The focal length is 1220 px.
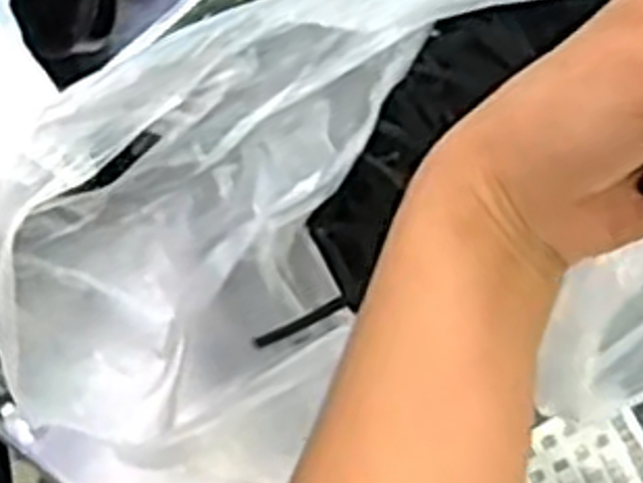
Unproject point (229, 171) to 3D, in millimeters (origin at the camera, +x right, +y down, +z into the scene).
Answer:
(-45, -34, 599)

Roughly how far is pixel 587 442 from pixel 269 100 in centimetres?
21.5

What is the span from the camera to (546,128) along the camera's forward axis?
341mm

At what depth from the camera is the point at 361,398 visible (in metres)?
0.349

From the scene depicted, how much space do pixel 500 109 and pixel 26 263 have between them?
0.265 m

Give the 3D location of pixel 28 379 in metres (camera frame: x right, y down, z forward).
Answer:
(-0.127, 0.060, 0.526)

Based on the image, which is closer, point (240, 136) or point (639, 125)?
point (639, 125)

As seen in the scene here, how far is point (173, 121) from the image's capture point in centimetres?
59.1

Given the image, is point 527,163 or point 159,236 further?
point 159,236

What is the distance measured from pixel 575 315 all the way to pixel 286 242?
0.634 feet

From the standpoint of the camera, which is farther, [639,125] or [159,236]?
[159,236]

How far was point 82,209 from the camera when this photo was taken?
0.568 meters

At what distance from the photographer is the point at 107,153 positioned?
0.538 metres

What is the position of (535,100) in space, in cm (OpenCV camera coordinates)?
(5.9, -3.9, 34.4)

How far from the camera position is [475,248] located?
35.1 cm

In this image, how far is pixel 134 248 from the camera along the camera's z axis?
1.878 ft

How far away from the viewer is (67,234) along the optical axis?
0.565m

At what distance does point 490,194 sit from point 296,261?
26.7 cm

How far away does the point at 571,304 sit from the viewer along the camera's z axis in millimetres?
440

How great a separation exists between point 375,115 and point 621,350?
167 millimetres

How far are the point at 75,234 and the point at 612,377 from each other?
0.809 feet
